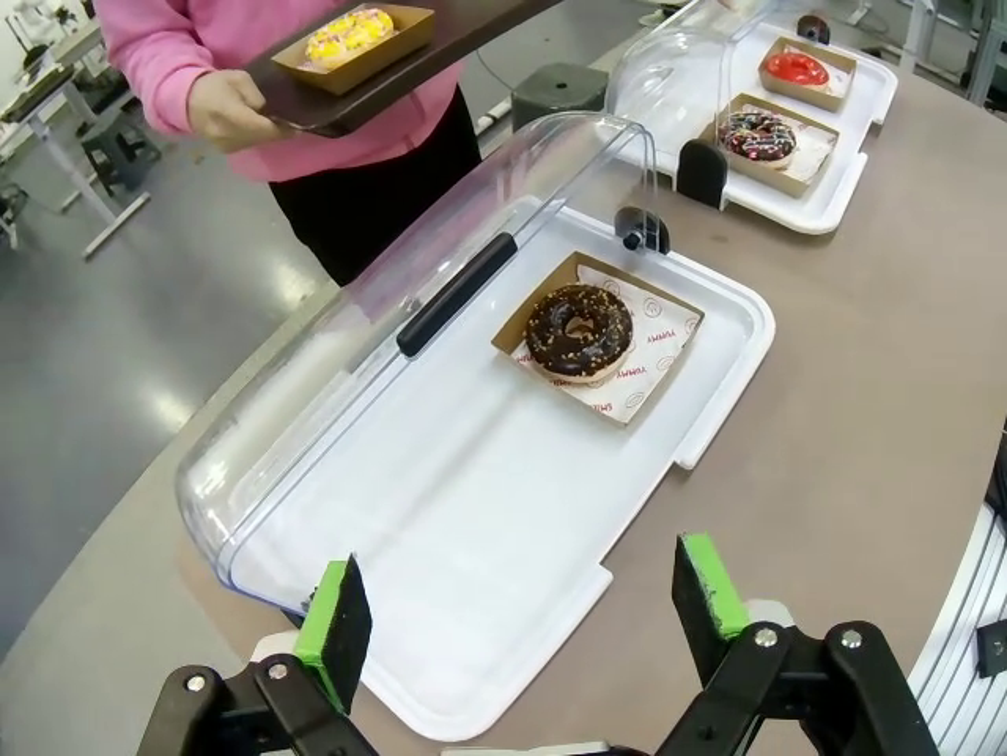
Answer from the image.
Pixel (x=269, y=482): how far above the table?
7.1 inches
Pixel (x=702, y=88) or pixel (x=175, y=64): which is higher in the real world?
pixel (x=175, y=64)
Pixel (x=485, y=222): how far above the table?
7.4 inches
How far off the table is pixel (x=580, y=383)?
0.6 inches
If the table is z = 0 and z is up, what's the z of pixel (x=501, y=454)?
0.0 inches
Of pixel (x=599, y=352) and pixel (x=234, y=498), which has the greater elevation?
pixel (x=234, y=498)
